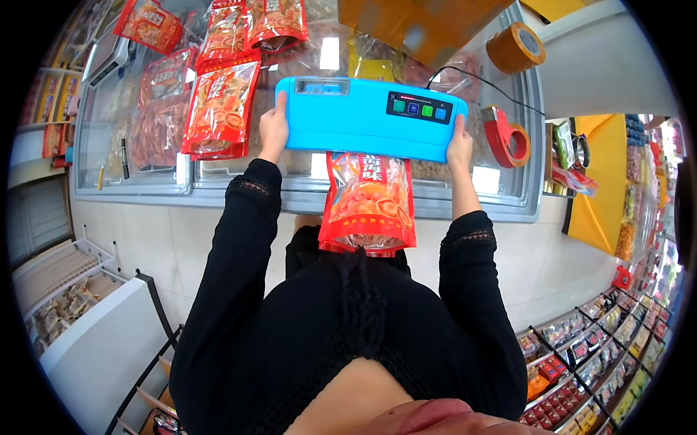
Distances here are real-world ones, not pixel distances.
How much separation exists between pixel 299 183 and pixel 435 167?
39.8 centimetres

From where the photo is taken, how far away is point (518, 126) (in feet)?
1.379

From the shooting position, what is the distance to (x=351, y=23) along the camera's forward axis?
0.387m

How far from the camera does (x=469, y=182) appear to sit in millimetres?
383

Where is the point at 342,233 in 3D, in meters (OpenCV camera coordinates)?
(-0.012, 0.030, 0.339)

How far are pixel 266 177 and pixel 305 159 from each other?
0.265 m

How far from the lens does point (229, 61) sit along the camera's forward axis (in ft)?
1.253

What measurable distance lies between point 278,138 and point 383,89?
0.687 ft

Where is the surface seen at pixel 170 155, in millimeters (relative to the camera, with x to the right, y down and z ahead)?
(-607, -196, 554)

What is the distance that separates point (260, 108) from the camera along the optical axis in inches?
21.81

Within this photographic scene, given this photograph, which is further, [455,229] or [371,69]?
[371,69]

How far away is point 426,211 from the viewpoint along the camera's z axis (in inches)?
19.39

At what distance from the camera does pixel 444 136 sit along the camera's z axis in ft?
1.308

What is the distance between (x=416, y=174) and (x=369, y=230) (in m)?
0.384

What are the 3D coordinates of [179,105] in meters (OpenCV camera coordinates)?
(-0.572, -0.360, 0.519)

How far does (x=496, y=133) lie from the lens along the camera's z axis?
1.421 ft

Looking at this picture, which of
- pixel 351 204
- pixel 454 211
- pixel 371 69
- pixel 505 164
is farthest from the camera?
pixel 371 69

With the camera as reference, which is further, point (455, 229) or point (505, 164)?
point (505, 164)

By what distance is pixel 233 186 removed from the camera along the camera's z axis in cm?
32.6

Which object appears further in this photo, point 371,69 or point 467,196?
point 371,69

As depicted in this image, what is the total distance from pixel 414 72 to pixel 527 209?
532 millimetres

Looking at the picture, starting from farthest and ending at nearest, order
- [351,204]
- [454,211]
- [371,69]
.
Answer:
1. [371,69]
2. [454,211]
3. [351,204]

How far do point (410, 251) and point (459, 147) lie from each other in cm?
182.1
